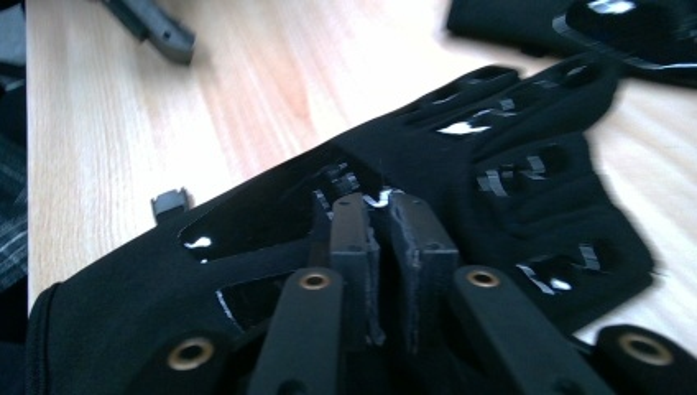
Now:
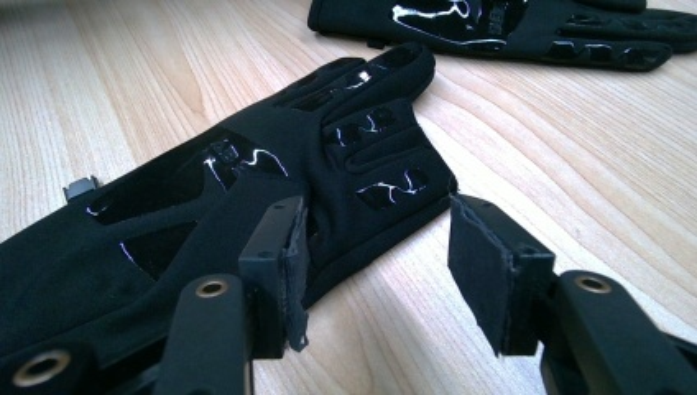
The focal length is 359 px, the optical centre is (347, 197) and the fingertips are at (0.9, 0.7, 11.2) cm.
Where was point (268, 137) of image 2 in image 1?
[399, 168]
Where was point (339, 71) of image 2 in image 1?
[490, 87]
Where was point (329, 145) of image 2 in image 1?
[482, 192]
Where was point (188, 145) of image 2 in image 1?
[294, 165]
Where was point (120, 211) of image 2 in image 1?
[216, 245]
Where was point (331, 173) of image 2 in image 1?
[486, 233]
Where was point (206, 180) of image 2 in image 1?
[315, 214]
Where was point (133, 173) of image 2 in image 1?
[230, 195]
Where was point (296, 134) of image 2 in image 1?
[437, 169]
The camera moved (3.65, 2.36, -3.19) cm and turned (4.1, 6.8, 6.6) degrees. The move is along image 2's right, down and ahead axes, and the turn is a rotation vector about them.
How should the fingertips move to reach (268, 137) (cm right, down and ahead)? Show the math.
Same point in image 1: (399, 168)
Lens distortion: small
Corrected for the turn = (399, 168) rotated by (-4.1, -6.8, -6.6) degrees = (354, 191)
Shift in x = 354 - 268 = 86 px
Pixels from centre = 354 - 347 = 7 px
Depth = (focal length * move right - pixels from centre * move ahead) / shift = (359 * 3.65 - 7 * (-3.19)) / 86 = (1310.35 - (-22.33)) / 86 = 1332.68 / 86 = 15.5 cm
Right of the camera = (x - centre x) * depth / focal length = (268 - 347) * 15.5 / 359 = -3.4 cm
Down from the camera = (y - centre y) * depth / focal length = (137 - 197) * 15.5 / 359 = -2.6 cm
Offset = (right, down, depth) - fingertips = (-3.4, -2.6, 15.5) - (0.9, 0.7, 11.2) = (-4.3, -3.3, 4.3) cm
Between the fingers? no
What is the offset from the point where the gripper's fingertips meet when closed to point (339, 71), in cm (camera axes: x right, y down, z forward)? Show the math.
Same point in image 1: (490, 87)
Lens distortion: small
Corrected for the turn = (490, 87) rotated by (-4.1, -6.8, -6.6) degrees = (429, 106)
Shift in x = 429 - 339 = 90 px
Pixels from centre = 429 - 347 = 82 px
Depth = (focal length * move right - pixels from centre * move ahead) / shift = (359 * 3.65 - 82 * (-3.19)) / 90 = (1310.35 - (-261.58)) / 90 = 1571.93 / 90 = 17.5 cm
Right of the camera = (x - centre x) * depth / focal length = (339 - 347) * 17.5 / 359 = -0.4 cm
Down from the camera = (y - centre y) * depth / focal length = (71 - 197) * 17.5 / 359 = -6.1 cm
Offset = (right, down, depth) - fingertips = (-0.4, -6.1, 17.5) - (0.9, 0.7, 11.2) = (-1.3, -6.8, 6.3) cm
Between the fingers? no
